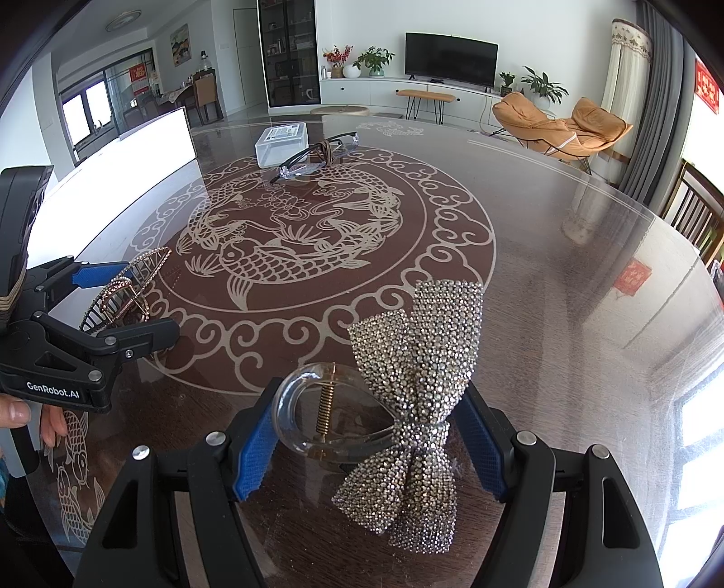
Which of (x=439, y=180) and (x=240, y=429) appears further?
(x=439, y=180)

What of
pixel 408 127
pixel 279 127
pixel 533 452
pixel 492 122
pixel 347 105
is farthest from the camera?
pixel 347 105

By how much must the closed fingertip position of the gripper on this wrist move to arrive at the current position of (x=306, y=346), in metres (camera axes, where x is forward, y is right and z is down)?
(0.012, -0.032, -0.018)

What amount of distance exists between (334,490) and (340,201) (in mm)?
216

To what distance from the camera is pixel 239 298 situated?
163 mm

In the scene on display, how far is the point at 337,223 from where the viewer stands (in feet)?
0.68

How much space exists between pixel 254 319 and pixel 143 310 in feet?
0.33

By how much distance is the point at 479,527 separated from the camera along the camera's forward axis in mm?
84

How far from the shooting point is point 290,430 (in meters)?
0.10

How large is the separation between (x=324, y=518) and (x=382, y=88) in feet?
10.16

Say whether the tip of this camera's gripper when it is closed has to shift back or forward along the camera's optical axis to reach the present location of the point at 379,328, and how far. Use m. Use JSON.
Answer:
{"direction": "back", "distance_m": 0.023}

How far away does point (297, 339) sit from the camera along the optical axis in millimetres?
144

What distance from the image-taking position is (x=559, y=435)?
104 millimetres

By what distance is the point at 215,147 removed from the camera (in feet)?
1.29

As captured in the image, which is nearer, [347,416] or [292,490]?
[292,490]

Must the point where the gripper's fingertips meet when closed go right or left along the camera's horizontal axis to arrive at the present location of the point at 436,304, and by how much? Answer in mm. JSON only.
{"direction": "right", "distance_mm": 26}

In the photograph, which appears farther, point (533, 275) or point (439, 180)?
point (439, 180)

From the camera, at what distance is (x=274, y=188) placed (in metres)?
0.25

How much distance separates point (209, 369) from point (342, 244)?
4.72 inches

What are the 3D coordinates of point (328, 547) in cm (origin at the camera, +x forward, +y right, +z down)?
(8.2, -1.5, 9.6)

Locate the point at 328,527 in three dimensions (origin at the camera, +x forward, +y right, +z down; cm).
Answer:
(8.7, -1.5, 8.8)

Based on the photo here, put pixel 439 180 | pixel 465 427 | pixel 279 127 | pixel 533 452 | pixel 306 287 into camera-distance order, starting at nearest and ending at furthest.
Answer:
pixel 533 452, pixel 465 427, pixel 306 287, pixel 439 180, pixel 279 127

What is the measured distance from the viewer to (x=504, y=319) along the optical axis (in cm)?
14.9

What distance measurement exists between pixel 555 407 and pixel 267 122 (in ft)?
2.16

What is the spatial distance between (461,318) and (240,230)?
0.19 m

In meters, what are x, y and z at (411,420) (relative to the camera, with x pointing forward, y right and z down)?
(0.087, 0.015, 0.037)

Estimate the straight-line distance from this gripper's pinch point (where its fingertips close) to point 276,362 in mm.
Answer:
49
